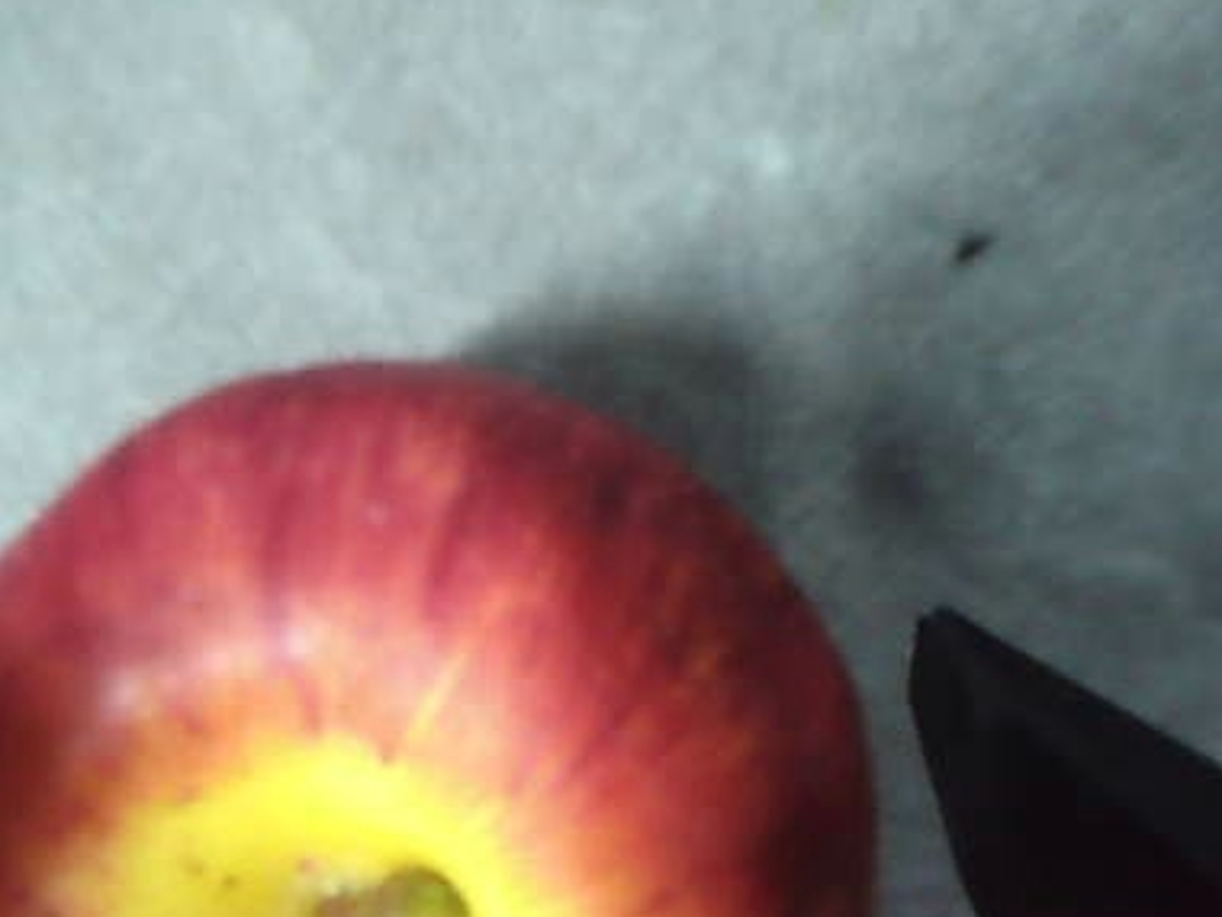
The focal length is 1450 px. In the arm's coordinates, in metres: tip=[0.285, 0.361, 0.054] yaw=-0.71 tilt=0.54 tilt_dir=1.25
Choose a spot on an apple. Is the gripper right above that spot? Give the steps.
Apple: pixel (381, 741)
Spot straight below the gripper: (445, 662)
Error right in the picture ~ 0.006 m, after correcting for the viewing angle (in raw pixels, the point is left of the landing spot)
Error up in the picture ~ 0.001 m
Picture right, in the arm's axes = (cos(yaw), sin(yaw)) = (cos(-0.71), sin(-0.71)) = (0.758, -0.652)
Picture up, in the arm's axes = (-sin(yaw), cos(yaw)) = (0.652, 0.758)
Move = error right * picture right + error up * picture up = 0.006 * (0.758, -0.652) + 0.001 * (0.652, 0.758) = (0.005, -0.003) m
Goal = tip + move = (0.285, 0.361) + (0.005, -0.003) = (0.290, 0.358) m
Distance to move = sqrt(0.005**2 + (-0.003)**2) = 0.006 m
Lined up (within 0.02 m)? 0.006 < 0.02, so yes
